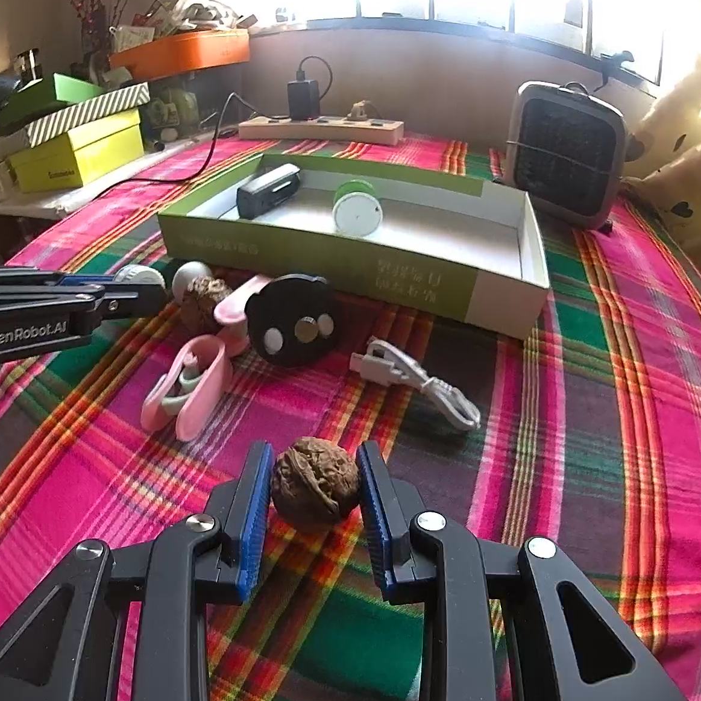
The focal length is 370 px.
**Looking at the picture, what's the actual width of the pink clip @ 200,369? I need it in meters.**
0.026m

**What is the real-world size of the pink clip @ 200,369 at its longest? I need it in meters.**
0.043m

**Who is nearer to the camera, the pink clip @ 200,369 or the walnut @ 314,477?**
The walnut

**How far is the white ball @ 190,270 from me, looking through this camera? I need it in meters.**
0.194m

